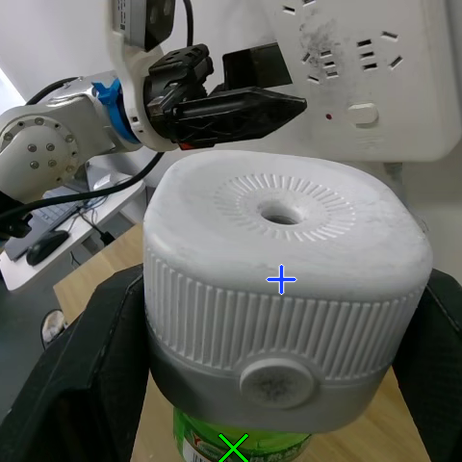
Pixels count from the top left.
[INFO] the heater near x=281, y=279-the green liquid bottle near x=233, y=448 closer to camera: The heater.
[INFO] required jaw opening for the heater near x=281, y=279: 2.0 in.
